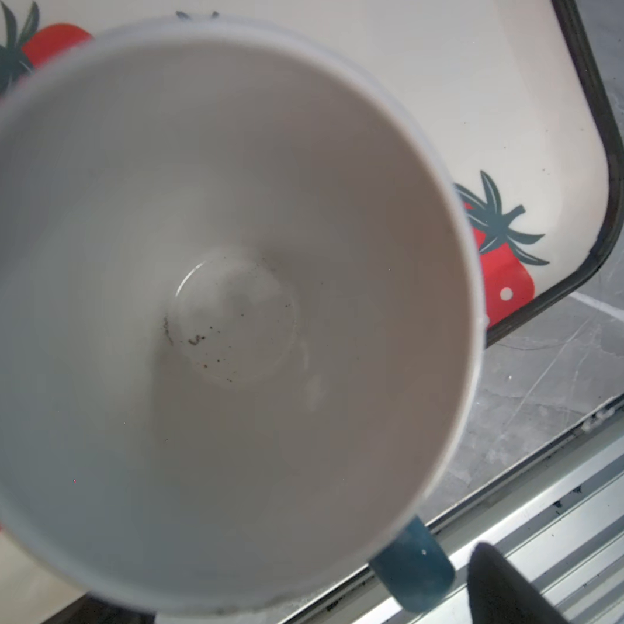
[request] Would a move to the left bring the gripper in line with the light blue cup at (x=205, y=304)?
[reply] yes
[request] In image space from the wrist cam, does the gripper go up or down toward the light blue cup at (x=205, y=304)?
[reply] up
[request] How much reach is still needed along the approach axis to get level with the light blue cup at (x=205, y=304)? Answer in mm. Roughly is fine. Spell it out.
[reply] seventy-five millimetres
